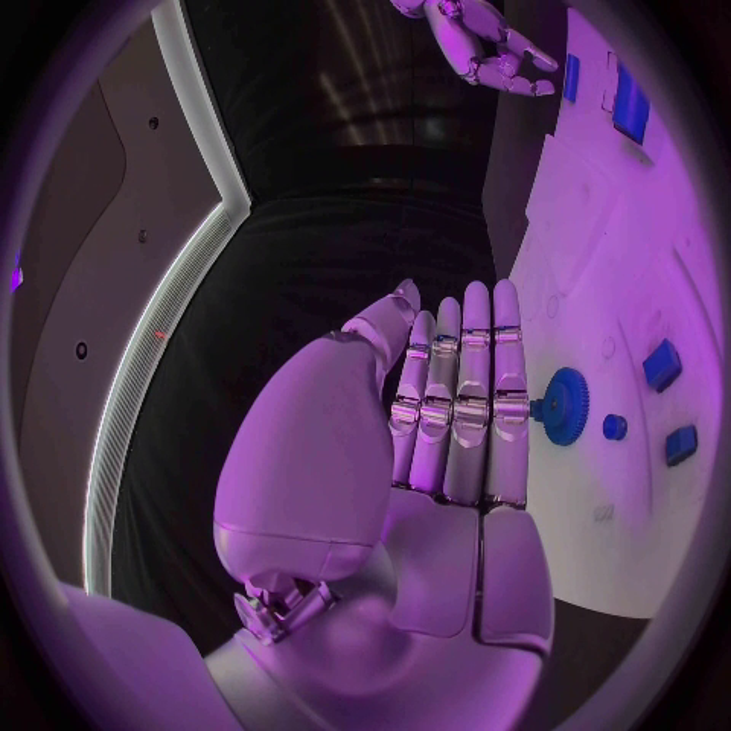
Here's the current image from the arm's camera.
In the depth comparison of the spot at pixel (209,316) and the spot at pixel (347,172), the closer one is the spot at pixel (209,316).
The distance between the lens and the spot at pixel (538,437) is 199 mm.
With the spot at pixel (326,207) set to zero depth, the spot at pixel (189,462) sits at -471 mm.
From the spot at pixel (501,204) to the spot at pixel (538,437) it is 485 mm.
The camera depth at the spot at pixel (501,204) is 408 mm.
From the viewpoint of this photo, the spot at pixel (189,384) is 753 mm away.
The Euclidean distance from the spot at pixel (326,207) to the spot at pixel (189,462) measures 1276 mm.
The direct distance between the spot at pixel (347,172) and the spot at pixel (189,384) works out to 1320 mm.
